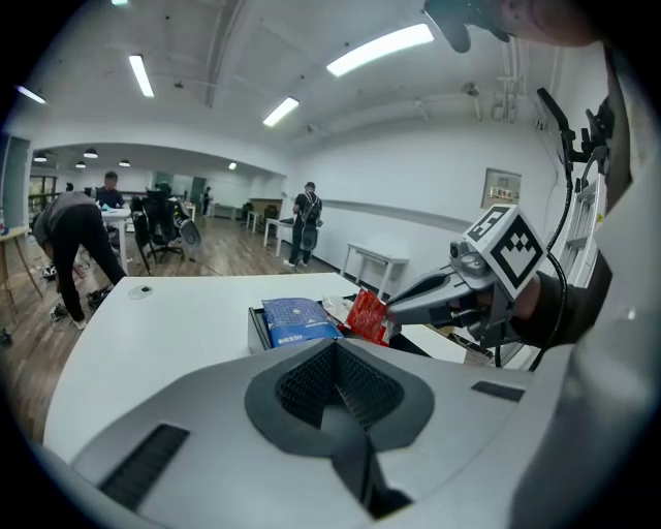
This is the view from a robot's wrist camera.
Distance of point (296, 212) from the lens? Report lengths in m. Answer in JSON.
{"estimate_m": 2.67}
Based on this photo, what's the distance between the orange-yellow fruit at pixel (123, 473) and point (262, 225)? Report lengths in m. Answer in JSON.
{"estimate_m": null}
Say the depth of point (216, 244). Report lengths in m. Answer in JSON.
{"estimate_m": 2.95}
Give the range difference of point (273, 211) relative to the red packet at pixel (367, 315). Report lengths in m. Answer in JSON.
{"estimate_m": 4.47}
